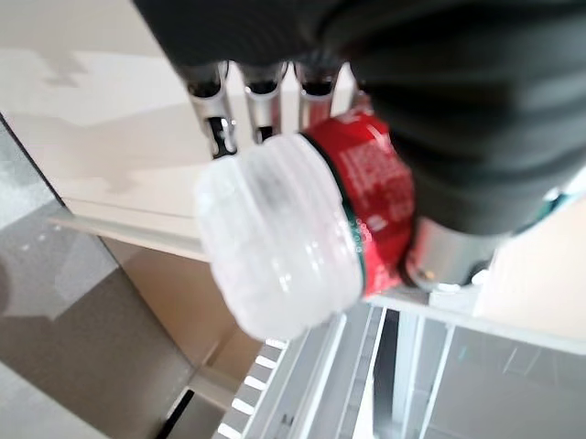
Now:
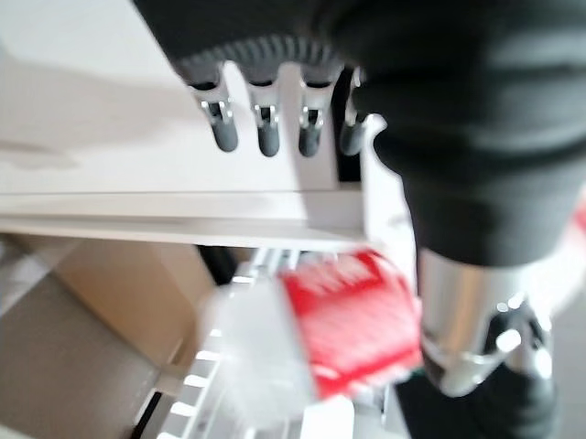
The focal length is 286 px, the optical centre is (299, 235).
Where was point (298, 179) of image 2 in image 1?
hidden
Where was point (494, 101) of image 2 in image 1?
on the gripper
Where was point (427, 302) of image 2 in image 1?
on the gripper
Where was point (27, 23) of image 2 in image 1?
[151, 82]
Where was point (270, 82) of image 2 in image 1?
on the gripper
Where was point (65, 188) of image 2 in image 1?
[152, 209]
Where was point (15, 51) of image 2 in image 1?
[135, 101]
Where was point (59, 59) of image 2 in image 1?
[172, 114]
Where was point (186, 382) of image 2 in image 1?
[234, 404]
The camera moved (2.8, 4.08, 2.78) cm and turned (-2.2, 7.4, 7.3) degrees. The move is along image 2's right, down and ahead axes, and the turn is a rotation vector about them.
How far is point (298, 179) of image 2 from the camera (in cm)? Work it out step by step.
In image 1: hidden, so can't triangulate
Depth ≈ 30.4 cm
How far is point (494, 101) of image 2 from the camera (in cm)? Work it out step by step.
In image 1: it moves with the camera, so can't triangulate
Depth ≈ 4.5 cm
